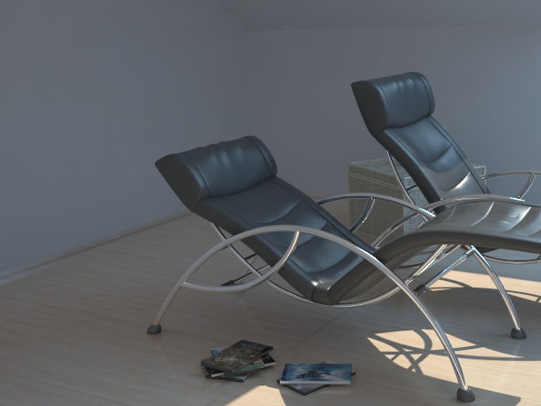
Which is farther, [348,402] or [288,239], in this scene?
[288,239]

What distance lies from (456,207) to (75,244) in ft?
10.0

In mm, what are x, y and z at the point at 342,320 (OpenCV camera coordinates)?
(390, 630, 4466)

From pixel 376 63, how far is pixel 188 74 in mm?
1572

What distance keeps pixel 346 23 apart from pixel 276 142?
4.37 feet

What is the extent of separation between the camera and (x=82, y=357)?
4.15 meters

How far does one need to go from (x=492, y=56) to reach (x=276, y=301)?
9.30 feet

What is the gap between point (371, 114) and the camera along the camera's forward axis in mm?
4572

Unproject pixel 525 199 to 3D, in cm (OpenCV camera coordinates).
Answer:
(201, -3, 642)

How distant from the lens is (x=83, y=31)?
5.88m

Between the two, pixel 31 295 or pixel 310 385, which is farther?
pixel 31 295

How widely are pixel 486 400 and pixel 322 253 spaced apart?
45.4 inches

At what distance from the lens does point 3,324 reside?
184 inches

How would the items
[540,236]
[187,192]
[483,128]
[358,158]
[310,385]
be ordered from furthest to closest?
[358,158] > [483,128] > [187,192] > [310,385] > [540,236]

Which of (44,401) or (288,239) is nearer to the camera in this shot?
(44,401)

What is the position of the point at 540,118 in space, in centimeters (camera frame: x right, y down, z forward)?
(207, -65, 622)

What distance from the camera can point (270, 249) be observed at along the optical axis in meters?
3.98

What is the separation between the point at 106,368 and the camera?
4.02 m

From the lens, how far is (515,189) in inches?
254

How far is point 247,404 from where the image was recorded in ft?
11.7

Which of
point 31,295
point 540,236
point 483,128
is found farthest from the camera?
point 483,128

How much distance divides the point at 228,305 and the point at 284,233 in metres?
0.76

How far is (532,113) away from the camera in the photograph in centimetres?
624
